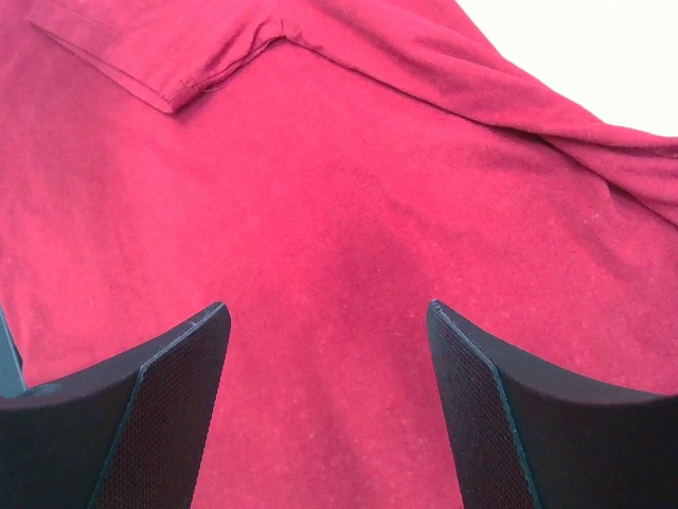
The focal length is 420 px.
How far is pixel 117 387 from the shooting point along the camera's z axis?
78 mm

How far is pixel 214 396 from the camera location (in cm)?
13.4

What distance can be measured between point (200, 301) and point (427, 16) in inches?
9.54

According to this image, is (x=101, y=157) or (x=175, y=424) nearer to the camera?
(x=175, y=424)

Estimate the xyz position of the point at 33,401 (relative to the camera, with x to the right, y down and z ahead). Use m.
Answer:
(-0.049, 0.023, 0.065)

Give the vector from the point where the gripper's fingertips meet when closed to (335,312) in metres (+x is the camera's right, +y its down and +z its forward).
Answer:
(0.002, 0.015, 0.111)

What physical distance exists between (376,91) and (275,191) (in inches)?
3.67

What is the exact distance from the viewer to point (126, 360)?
0.308 feet

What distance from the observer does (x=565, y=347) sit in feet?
0.76

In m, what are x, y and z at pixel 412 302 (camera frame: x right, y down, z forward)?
(0.043, 0.028, 0.252)

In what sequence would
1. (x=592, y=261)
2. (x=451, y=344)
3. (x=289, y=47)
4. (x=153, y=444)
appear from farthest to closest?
1. (x=289, y=47)
2. (x=592, y=261)
3. (x=451, y=344)
4. (x=153, y=444)

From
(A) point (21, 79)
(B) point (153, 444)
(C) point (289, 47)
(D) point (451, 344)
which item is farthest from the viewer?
(A) point (21, 79)

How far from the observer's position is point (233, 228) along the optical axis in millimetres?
280

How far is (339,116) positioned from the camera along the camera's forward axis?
10.84 inches

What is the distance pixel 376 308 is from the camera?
10.06 inches

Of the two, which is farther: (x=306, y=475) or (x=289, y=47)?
(x=289, y=47)

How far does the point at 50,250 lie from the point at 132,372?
28.4 centimetres

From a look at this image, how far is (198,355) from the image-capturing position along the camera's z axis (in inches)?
4.68

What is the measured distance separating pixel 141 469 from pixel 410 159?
0.732 feet

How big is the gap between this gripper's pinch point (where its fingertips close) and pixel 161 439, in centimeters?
6.8

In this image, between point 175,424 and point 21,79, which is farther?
point 21,79

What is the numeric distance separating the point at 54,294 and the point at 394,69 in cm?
29.0

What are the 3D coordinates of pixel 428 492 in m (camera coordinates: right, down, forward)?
(0.050, 0.135, 0.237)

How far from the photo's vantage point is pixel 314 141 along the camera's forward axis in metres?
0.28

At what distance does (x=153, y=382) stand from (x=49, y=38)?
1.220 ft

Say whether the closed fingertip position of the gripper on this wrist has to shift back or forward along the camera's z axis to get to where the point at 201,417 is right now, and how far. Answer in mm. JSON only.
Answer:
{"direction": "back", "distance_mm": 28}

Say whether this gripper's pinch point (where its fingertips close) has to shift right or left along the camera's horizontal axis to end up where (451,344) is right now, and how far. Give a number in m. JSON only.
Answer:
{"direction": "right", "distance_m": 0.037}
